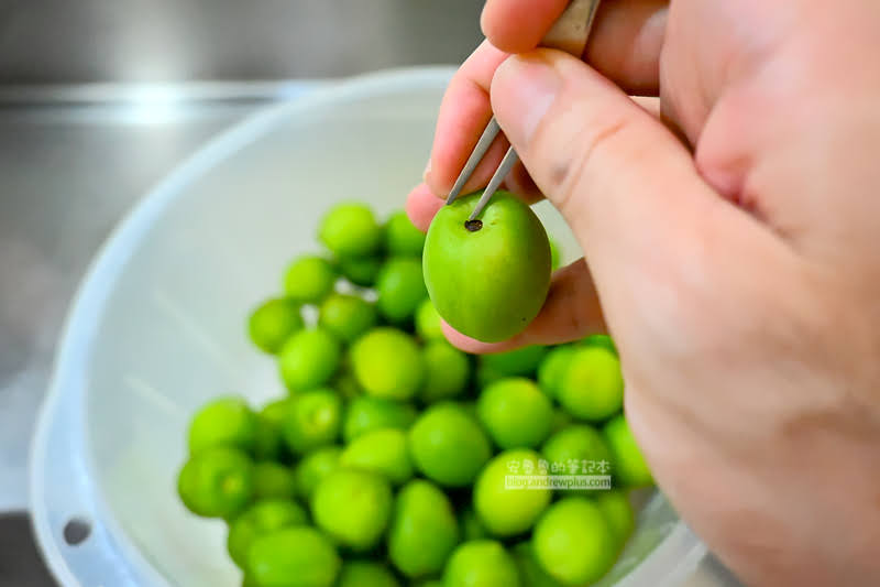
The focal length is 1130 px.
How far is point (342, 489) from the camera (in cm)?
33.6
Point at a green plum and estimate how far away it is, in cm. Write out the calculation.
Location: (487, 267)
Endpoints: (477, 194), (492, 341)
Span in the image = sqrt((492 - 477)^2 + (341 - 194)^2) = 148 px
Physical span: about 3.3 cm
Distance from the camera = focal length * physical span / span in the image = 1130 * 3.3 / 148 = 25.2 cm
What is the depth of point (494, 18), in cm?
22.8
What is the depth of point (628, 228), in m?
0.204
